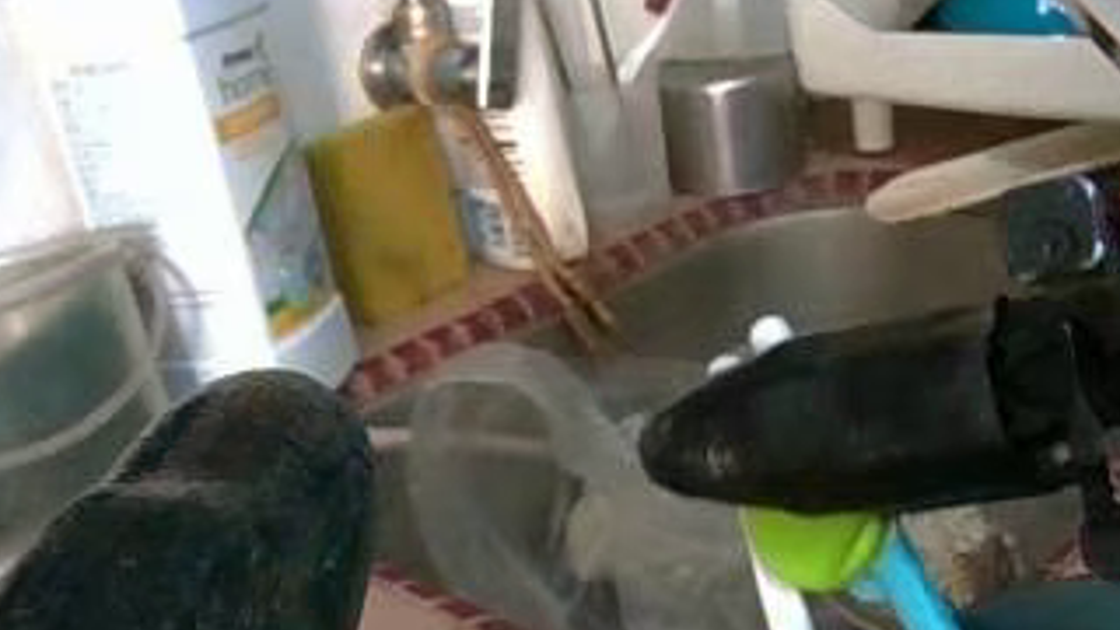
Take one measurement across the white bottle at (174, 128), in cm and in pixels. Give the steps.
True size ≈ 8.4 cm
Opposite edges: (67, 159), (283, 98)
Size in the image = √((283 − 67)² + (159 − 98)²) = 224 px
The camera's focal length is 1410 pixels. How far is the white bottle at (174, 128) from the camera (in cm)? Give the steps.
Distance = focal length × true size ÷ size in the image = 1410 × 8.4 ÷ 224 = 52.9 cm
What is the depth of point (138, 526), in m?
0.07
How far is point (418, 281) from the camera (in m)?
0.69
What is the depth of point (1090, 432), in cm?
19.7
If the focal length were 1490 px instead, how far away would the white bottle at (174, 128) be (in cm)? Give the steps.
Distance = focal length × true size ÷ size in the image = 1490 × 8.4 ÷ 224 = 55.9 cm
